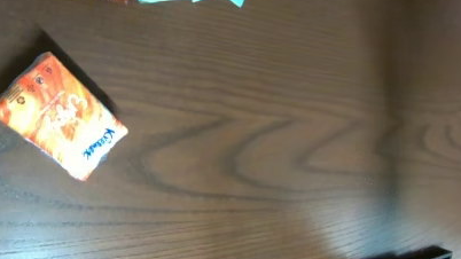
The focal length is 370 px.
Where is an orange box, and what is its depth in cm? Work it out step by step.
Position in the image: (47, 107)
Edges: (17, 79), (99, 160)
Size in pixels = √((99 - 17)² + (160 - 79)²) = 115 px
True size ≈ 7.2 cm
Distance = focal length · true size / size in pixels = 370 · 7.2 / 115 = 23.2 cm
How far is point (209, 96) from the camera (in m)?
0.33
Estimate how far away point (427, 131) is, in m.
0.54
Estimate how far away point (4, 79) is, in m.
0.25
